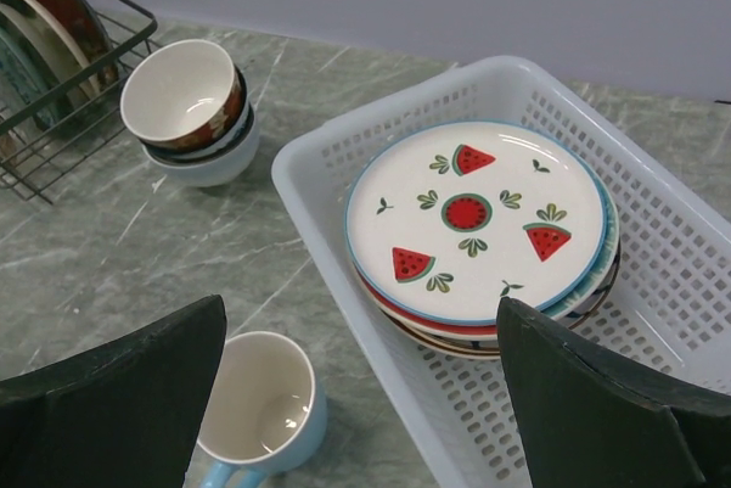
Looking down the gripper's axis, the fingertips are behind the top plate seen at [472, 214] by 7.7 inches.
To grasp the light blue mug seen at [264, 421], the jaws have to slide left.
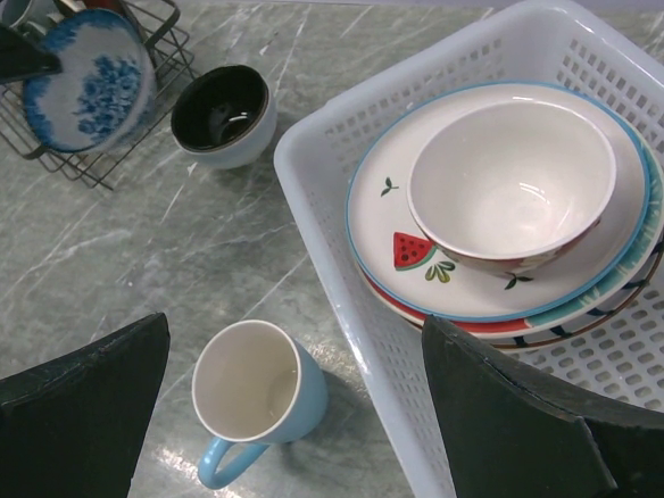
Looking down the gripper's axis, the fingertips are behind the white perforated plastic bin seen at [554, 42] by 11.3 inches.
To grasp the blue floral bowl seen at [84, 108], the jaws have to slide left.
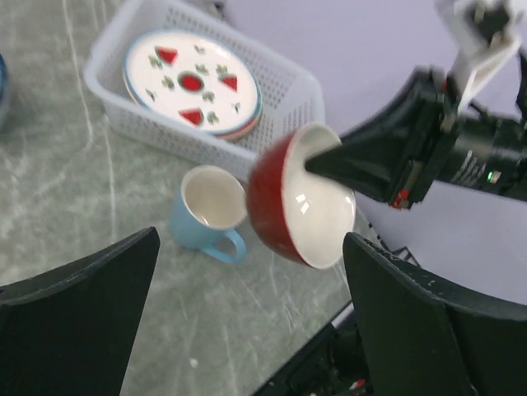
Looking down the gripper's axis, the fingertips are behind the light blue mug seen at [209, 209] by 7.5 inches.
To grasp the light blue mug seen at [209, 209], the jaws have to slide left.
